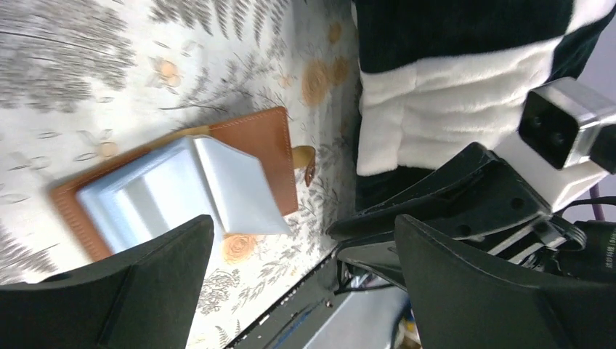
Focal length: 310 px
pixel (x=87, y=309)-to-pixel (x=341, y=37) depth gap (m): 0.261
pixel (x=380, y=304)-pixel (x=410, y=315) closer to camera: pixel (x=380, y=304)
depth to pixel (x=458, y=249) (m): 0.096
depth to pixel (x=289, y=217) (m): 0.342
